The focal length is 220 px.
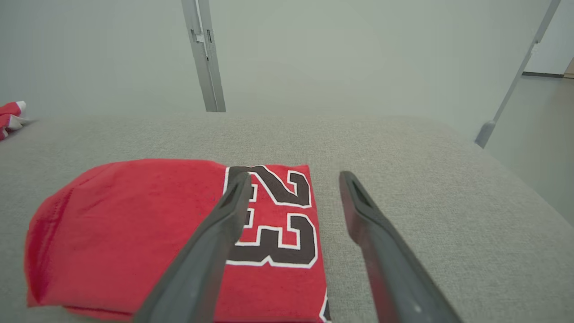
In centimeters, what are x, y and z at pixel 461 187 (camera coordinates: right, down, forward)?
(22.4, 3.5, 27.9)

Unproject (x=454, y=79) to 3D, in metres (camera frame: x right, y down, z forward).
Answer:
(0.534, -0.257, 0.690)

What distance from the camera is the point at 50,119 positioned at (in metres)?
0.458

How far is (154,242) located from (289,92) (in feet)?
2.161

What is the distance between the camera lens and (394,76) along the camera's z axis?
69.8 centimetres

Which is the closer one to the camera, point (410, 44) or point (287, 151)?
point (287, 151)

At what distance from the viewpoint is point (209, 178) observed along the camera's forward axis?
19.6 cm

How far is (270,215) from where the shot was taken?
0.179 metres

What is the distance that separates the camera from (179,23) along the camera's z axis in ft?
2.129

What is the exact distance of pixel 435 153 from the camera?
34.3 centimetres

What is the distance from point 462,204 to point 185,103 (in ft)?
2.690

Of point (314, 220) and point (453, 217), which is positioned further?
point (453, 217)

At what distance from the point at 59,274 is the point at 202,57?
695 millimetres

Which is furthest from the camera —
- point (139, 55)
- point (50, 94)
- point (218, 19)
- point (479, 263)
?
point (50, 94)

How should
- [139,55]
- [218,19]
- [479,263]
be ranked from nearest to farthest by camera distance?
1. [479,263]
2. [218,19]
3. [139,55]

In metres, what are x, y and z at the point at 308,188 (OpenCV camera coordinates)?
(0.021, 0.027, 0.212)

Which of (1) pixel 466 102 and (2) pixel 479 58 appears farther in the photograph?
(1) pixel 466 102

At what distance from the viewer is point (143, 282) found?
14.9 cm

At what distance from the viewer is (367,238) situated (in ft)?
0.248

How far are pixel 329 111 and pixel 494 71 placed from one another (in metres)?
0.523

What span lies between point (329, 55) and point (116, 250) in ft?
2.273

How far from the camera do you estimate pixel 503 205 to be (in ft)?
0.842

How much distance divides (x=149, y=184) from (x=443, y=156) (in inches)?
15.37
